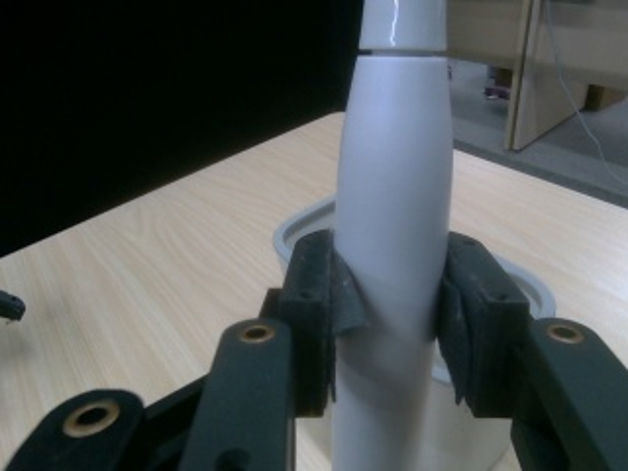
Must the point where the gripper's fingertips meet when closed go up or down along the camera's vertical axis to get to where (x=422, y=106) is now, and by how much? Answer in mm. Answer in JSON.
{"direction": "up", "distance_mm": 31}

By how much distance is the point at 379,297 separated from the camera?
8.7 centimetres

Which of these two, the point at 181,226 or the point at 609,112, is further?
the point at 609,112

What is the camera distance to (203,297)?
15.14 inches

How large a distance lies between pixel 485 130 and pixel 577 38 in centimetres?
56.4

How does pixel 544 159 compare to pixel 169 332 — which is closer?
pixel 169 332

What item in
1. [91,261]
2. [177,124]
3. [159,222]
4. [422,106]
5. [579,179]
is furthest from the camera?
[579,179]

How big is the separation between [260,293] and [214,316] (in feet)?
0.138

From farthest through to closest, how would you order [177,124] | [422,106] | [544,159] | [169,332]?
[544,159], [177,124], [169,332], [422,106]

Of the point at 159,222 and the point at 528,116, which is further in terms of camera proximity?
the point at 528,116

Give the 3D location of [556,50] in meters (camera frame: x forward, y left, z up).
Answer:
(1.340, -0.797, 0.611)

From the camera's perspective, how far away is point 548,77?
150.3 centimetres

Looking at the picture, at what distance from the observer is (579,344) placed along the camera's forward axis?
63 millimetres

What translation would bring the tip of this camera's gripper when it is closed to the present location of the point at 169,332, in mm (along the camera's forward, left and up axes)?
(247, 134, -73)

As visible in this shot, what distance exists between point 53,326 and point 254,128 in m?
0.760

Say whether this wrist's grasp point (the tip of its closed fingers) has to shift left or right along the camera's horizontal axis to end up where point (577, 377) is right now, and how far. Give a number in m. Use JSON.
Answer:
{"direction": "right", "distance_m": 0.019}

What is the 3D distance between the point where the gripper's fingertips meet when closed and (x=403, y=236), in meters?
0.029

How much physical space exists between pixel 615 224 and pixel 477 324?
0.391 metres

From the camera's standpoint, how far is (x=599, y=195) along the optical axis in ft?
4.391

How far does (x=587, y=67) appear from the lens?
4.237 ft

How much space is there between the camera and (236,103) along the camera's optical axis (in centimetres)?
99.9

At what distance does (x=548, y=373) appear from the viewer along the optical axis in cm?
5.9

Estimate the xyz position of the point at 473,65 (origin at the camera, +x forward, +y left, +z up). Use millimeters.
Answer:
(2430, -937, 995)

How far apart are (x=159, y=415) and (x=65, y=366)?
340 mm

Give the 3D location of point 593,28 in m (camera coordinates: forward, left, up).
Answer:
(1.223, -0.846, 0.628)

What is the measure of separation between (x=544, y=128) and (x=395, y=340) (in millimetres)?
1874

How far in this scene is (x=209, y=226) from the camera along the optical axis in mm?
469
